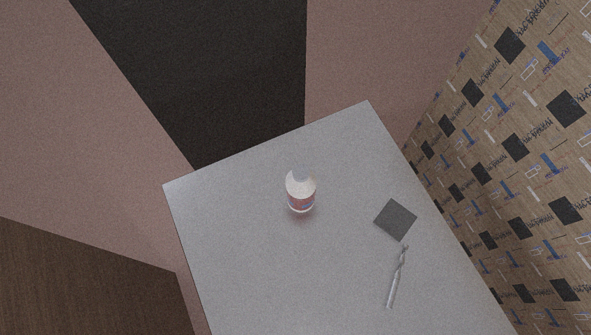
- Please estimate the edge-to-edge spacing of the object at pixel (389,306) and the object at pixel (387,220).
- 0.006 metres
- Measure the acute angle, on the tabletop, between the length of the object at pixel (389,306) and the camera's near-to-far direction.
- 23°
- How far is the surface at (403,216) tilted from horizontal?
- 0°
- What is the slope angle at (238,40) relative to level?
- 90°
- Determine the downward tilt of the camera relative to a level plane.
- 68°
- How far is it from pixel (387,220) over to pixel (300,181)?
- 0.227 metres
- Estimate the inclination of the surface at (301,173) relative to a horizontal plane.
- 0°
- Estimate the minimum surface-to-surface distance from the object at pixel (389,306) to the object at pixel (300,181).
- 0.193 metres
